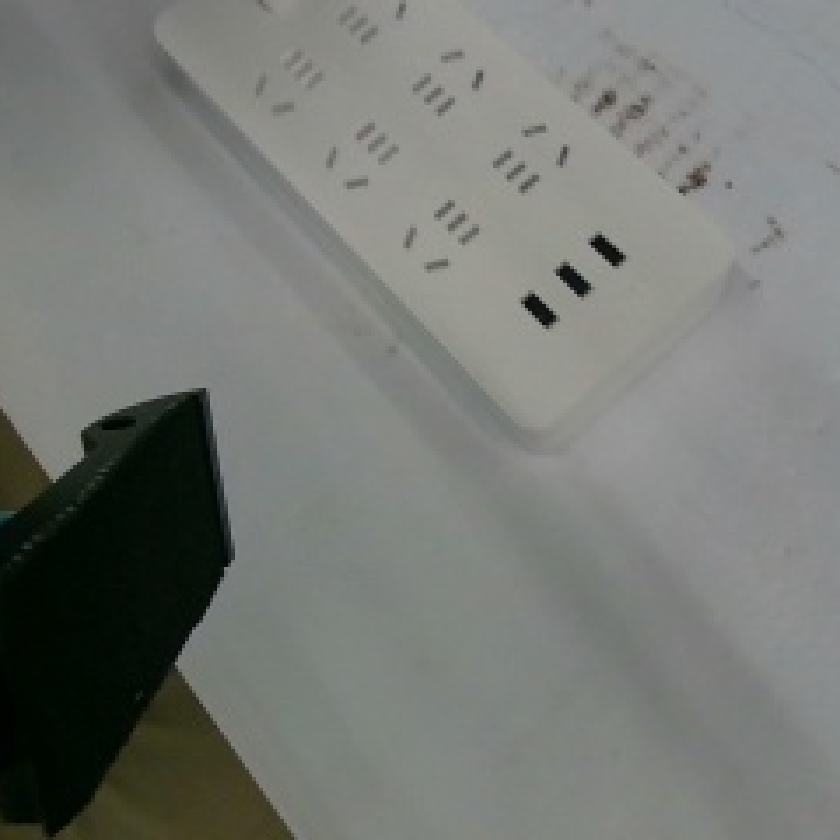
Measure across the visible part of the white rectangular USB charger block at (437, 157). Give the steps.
True span ≈ 8.4 cm
Edge pixels: (350, 246), (528, 67)
Span in the image = √((528 − 350)² + (246 − 67)²) = 252 px
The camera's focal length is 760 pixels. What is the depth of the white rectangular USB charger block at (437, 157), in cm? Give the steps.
Distance = focal length × true span / span in the image = 760 × 8.4 / 252 = 25.3 cm
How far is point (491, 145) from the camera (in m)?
0.246
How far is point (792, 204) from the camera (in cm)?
25.7
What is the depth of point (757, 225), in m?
0.257
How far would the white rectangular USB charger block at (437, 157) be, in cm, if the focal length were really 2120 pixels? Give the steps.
Distance = focal length × true span / span in the image = 2120 × 8.4 / 252 = 70.7 cm
